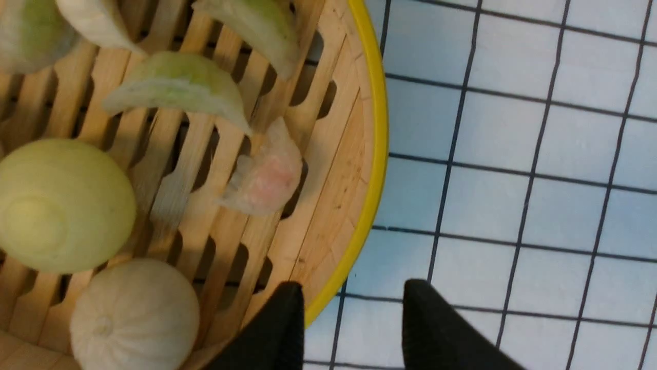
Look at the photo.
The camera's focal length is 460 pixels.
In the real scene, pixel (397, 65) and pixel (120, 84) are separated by 13.4 centimetres, point to point.
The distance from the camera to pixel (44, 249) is 18.1 centimetres.
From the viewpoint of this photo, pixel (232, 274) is 22.6 centimetres away.
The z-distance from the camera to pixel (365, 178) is 19.8 centimetres.
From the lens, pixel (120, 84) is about 20.4 centimetres away.
